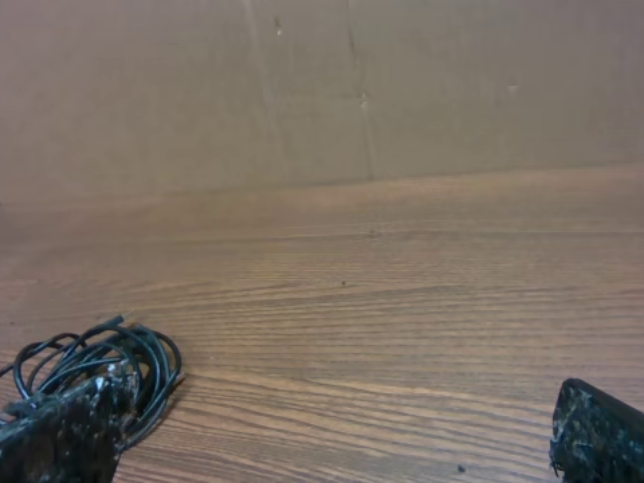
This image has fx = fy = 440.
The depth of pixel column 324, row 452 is 11 inches.
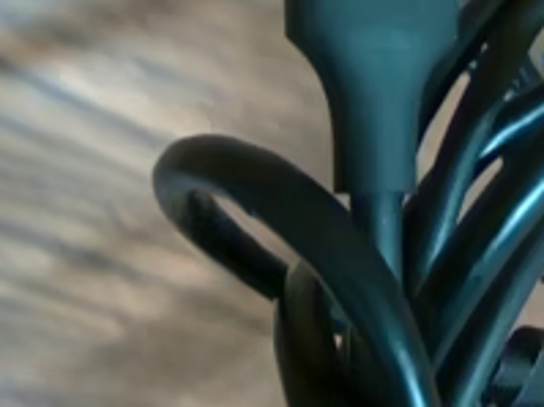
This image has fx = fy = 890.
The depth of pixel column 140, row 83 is 8 inches.
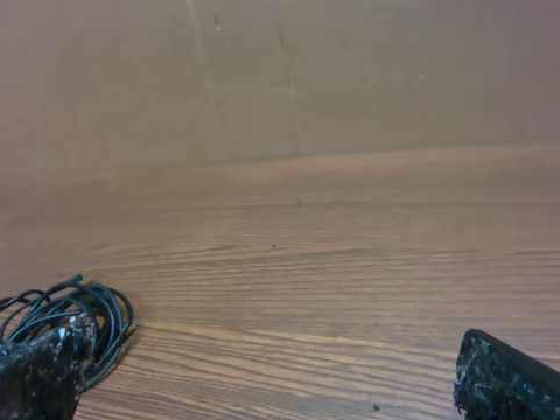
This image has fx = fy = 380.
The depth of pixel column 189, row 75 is 25 inches.
